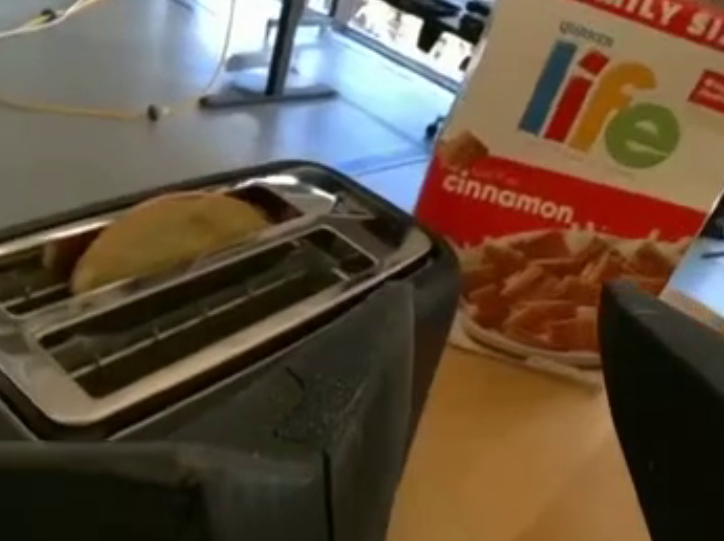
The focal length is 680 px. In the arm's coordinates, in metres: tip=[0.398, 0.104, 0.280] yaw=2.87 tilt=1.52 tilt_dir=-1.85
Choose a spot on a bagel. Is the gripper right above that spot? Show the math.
Bagel: pixel (173, 240)
Where the gripper would land: below the image
Error right in the image ≈ -0.095 m
Error up in the image ≈ 0.157 m
Image right, in the arm's axes = (cos(yaw), sin(yaw)) = (cos(2.87), sin(2.87)) = (-0.963, 0.268)
Image up, in the arm's axes = (-sin(yaw), cos(yaw)) = (-0.268, -0.963)
Move = error right × image right + error up × image up = -0.095 × (-0.963, 0.268) + 0.157 × (-0.268, -0.963) = (0.049, -0.177) m
Goal = tip + move = (0.398, 0.104) + (0.049, -0.177) = (0.447, -0.073) m
Distance to move = √(0.049² + (-0.177)²) = 0.184 m
Lined up (within 0.02 m)? 0.184 ≥ 0.02, so no
